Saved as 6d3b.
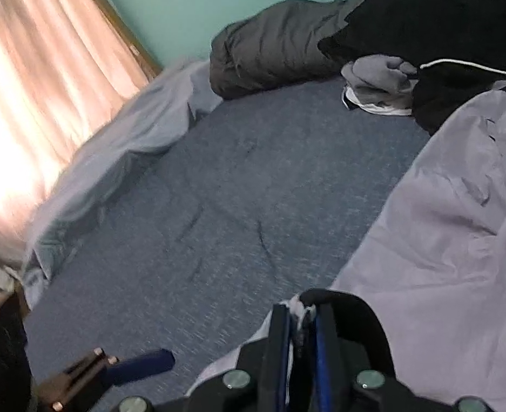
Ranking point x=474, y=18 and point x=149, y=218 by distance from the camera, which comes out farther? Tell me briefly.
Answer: Comparing how far point x=474, y=18 and point x=149, y=218 are from the camera, the farther is point x=149, y=218.
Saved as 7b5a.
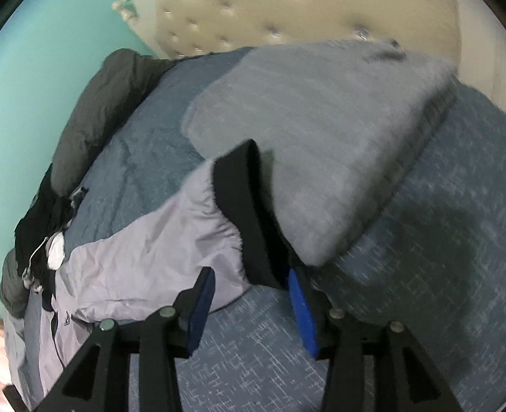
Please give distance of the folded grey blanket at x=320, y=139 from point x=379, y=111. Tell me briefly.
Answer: distance from the folded grey blanket at x=320, y=139 to point x=379, y=111 is roughly 4.5cm
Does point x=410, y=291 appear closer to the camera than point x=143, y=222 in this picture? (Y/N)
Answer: Y
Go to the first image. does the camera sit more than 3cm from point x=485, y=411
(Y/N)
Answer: Y
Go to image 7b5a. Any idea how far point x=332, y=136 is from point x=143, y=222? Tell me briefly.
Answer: Between point x=332, y=136 and point x=143, y=222, the distance is 25.9cm.
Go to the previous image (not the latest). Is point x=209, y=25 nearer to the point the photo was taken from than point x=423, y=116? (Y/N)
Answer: N
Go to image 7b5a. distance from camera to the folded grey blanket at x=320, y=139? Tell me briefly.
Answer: The folded grey blanket at x=320, y=139 has a depth from the camera of 13.1cm.
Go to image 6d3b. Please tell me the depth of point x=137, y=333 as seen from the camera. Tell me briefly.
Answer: In camera coordinates, point x=137, y=333 has a depth of 51.5cm.
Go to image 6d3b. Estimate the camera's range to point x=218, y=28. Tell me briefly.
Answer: The z-distance from the camera to point x=218, y=28 is 139.1cm.
